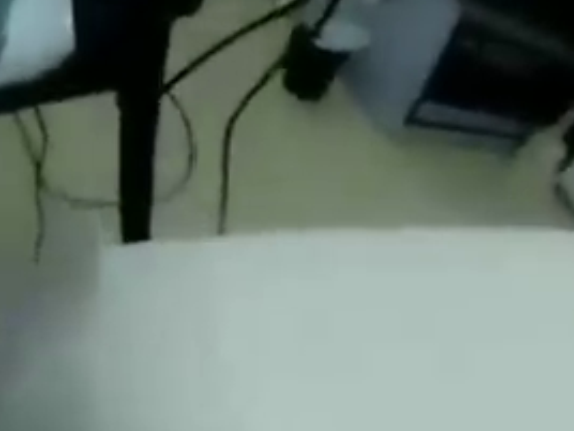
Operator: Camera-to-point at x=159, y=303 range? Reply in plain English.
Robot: 22.5 cm.
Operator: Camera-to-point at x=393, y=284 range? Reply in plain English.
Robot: 27.8 cm.
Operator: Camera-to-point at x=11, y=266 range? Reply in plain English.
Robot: 21.6 cm.
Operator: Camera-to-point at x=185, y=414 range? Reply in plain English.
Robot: 18.5 cm.
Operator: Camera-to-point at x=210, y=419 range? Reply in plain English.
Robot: 18.7 cm.
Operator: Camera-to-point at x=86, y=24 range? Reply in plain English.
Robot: 14.7 cm.
